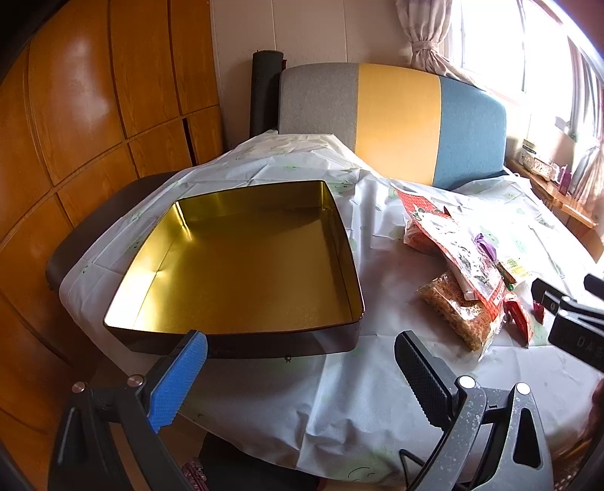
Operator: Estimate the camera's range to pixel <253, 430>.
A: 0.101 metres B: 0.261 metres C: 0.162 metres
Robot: C
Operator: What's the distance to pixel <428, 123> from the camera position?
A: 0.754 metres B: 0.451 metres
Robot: A
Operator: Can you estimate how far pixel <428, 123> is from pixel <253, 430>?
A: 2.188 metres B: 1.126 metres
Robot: B
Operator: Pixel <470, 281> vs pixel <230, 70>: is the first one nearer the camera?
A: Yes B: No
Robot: A
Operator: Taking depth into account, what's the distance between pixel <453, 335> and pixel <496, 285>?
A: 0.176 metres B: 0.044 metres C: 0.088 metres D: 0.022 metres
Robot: C
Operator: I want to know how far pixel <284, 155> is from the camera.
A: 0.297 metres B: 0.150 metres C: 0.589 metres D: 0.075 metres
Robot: C
